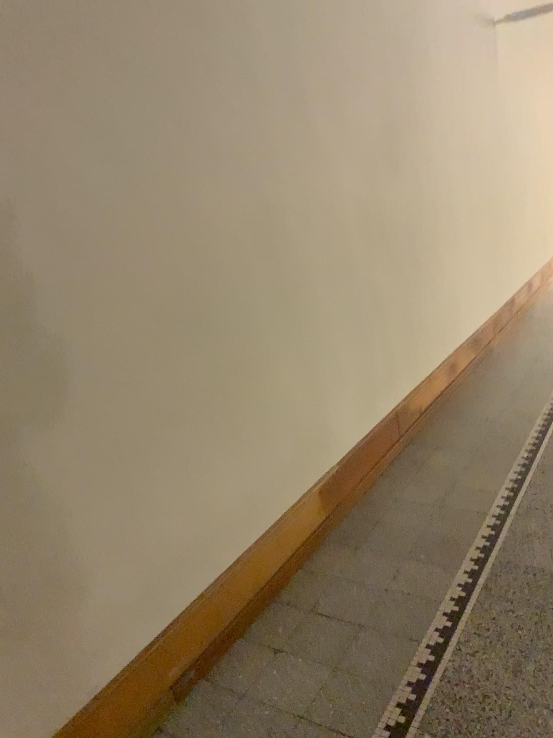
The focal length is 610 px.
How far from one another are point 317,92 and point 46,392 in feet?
5.74

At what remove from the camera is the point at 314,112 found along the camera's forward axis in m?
2.51

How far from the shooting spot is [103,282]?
161 cm

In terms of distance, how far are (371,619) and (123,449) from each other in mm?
1029

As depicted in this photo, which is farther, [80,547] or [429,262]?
[429,262]

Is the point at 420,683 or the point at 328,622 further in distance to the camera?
the point at 328,622

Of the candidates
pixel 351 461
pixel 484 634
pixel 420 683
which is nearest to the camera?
pixel 420 683

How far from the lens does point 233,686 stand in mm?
1843

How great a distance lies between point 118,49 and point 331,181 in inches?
48.3

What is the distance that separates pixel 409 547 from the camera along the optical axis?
94.3 inches

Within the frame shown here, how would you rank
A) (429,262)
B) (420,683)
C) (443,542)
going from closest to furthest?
(420,683), (443,542), (429,262)

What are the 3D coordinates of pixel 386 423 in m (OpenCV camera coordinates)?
(0.57, 0.33, 3.16)

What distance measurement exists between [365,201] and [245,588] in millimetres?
1842

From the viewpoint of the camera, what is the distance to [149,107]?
1.73 m

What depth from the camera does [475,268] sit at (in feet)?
14.8

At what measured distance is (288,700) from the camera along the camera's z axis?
5.78 feet

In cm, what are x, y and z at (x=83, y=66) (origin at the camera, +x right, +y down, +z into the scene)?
(-48, -74, 153)

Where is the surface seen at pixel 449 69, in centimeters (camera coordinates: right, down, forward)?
(114, -191, 399)

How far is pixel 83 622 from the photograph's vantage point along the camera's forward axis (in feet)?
5.15

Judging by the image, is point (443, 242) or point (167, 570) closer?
point (167, 570)

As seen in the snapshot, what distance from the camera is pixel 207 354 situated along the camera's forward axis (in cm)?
198

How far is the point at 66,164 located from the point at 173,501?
3.27ft

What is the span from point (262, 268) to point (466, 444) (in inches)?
64.8
